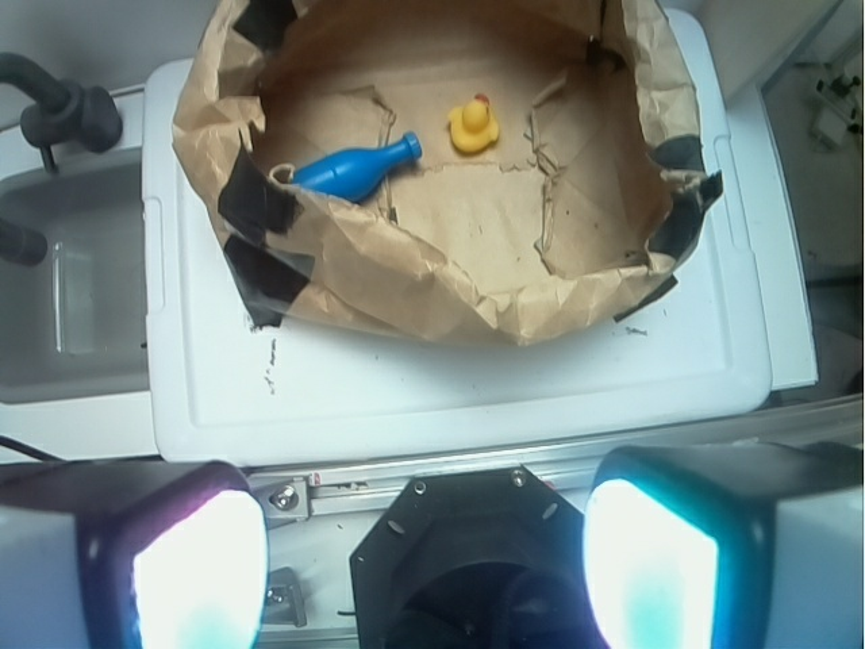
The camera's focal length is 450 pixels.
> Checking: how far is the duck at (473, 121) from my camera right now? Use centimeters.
28.4
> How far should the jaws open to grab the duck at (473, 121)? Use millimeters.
30
